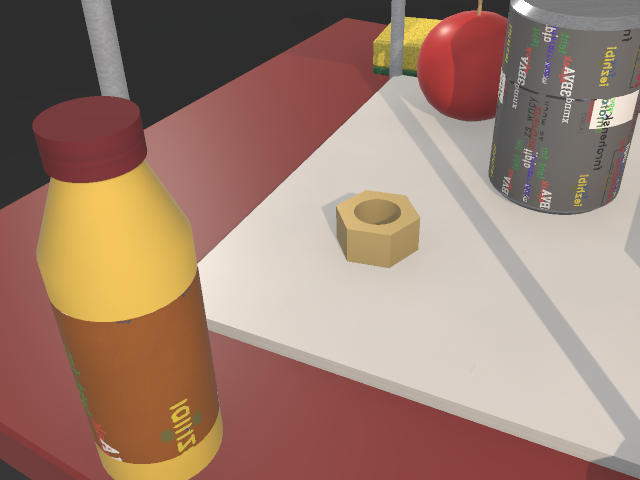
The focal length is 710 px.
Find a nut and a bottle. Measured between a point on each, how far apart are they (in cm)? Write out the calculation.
Nut: at (377, 238), depth ≈ 35.0 cm
Bottle: at (126, 293), depth ≈ 21.2 cm
Gap across the image ≈ 8.8 cm
Depth gap = 35.0 − 21.2 = 13.8 cm
Distance = √(gap across the image² + depth gap²) = √(8.8² + 13.8²) = 16.4 cm
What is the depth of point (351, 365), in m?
0.30
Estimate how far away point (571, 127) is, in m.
0.36
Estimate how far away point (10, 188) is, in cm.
222.2
